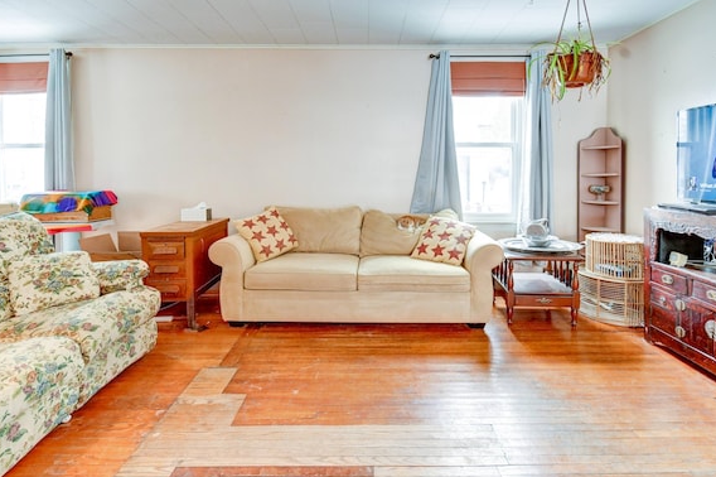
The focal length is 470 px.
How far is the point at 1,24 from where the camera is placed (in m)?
3.87

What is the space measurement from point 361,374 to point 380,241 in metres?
1.61

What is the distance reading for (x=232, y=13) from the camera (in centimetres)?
359

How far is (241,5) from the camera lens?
3.43 m

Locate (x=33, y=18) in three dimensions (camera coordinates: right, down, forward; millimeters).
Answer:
(-2514, -1703, 3721)

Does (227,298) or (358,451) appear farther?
(227,298)

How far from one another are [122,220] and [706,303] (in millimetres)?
4727

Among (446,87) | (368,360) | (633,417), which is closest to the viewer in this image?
(633,417)

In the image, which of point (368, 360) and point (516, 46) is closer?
point (368, 360)

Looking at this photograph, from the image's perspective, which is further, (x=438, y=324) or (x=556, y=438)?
(x=438, y=324)

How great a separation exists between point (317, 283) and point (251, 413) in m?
1.33

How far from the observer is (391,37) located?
4151mm

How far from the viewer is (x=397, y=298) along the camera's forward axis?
3.49 meters

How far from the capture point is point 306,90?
4491 millimetres

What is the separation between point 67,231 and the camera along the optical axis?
4.04 m

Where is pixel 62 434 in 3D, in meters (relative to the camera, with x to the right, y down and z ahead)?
(-1.33, 0.88, 2.12)

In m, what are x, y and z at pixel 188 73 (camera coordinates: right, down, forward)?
(-1.60, -1.55, 4.48)

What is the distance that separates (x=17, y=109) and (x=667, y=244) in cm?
570

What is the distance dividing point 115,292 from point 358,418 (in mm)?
1698

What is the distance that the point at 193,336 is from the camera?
3.43 meters

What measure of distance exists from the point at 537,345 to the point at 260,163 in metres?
2.96

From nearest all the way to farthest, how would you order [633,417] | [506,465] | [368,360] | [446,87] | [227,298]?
[506,465] → [633,417] → [368,360] → [227,298] → [446,87]

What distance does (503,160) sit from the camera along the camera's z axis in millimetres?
4597
